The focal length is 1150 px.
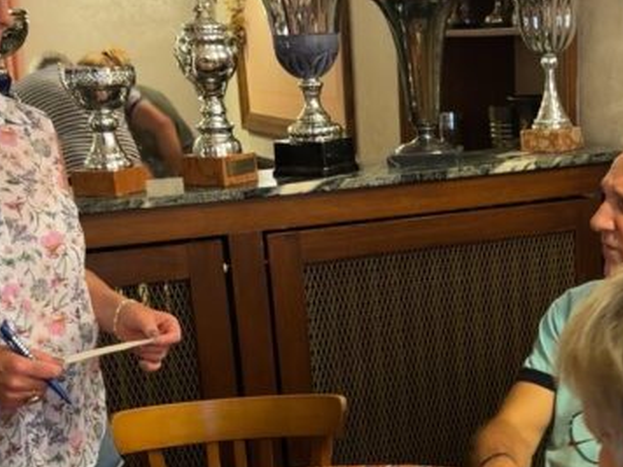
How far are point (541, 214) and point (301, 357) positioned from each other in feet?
2.32

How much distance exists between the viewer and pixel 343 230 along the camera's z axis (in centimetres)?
266

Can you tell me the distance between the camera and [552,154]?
9.52 ft

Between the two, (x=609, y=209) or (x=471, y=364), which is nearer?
(x=609, y=209)

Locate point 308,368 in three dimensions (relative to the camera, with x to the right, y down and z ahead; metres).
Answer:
(0.00, 0.31, 2.69)

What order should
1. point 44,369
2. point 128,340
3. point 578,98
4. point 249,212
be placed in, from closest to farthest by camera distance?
1. point 44,369
2. point 128,340
3. point 249,212
4. point 578,98

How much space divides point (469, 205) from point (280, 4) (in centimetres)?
64

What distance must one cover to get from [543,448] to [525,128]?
929 millimetres

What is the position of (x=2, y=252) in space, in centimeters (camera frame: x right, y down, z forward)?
(-47, 3, 188)

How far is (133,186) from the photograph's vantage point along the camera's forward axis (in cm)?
254

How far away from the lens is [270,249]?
2614 mm

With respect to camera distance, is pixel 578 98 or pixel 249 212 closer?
pixel 249 212

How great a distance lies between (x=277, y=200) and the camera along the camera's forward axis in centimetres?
259

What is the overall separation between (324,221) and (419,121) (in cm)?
44

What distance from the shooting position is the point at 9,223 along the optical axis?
6.24 feet

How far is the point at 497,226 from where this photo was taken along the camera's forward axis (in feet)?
9.22

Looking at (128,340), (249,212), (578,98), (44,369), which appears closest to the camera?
(44,369)

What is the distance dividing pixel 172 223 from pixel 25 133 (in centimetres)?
57

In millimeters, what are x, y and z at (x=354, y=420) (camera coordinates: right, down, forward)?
(103, 449, 2765)

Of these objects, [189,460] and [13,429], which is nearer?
[13,429]

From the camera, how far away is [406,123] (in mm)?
3990

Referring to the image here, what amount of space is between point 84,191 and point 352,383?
75 centimetres

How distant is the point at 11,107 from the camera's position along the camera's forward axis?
2005 mm
